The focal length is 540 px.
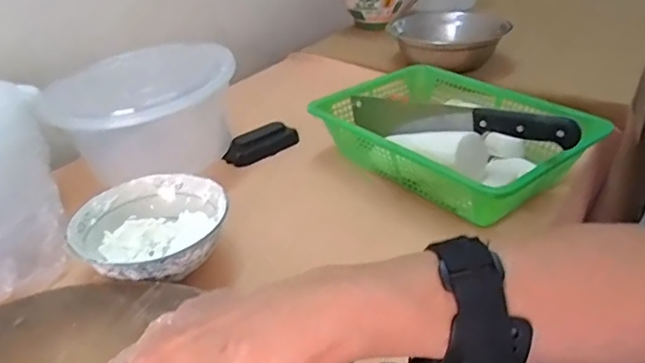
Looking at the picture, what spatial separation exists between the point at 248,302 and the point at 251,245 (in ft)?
1.35

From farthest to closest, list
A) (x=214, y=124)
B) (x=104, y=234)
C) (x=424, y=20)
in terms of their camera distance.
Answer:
1. (x=424, y=20)
2. (x=214, y=124)
3. (x=104, y=234)

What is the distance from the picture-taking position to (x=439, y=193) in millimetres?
608

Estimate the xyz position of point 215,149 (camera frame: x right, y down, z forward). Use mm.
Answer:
(-145, -43, 734)

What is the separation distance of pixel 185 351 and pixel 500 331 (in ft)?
0.45

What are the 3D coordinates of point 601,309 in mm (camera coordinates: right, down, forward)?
(121, 56, 237)

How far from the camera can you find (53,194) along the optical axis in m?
0.57

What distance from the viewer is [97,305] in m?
0.45

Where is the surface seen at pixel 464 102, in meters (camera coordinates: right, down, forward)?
(0.199, -0.110, 0.761)

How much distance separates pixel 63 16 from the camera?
2.671 feet

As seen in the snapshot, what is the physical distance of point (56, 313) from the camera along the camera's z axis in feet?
1.44

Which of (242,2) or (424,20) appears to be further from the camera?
(242,2)

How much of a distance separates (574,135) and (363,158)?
0.846ft

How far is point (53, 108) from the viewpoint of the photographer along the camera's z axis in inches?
24.11

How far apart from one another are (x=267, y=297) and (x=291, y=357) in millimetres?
30

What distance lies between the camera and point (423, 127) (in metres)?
0.65

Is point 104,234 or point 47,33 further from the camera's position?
point 47,33

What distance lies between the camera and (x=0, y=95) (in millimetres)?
559

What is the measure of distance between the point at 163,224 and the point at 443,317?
40.6 cm

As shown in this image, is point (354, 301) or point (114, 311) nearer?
point (354, 301)

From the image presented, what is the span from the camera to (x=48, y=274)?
529mm

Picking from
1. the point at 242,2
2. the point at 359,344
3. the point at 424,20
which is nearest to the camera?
the point at 359,344
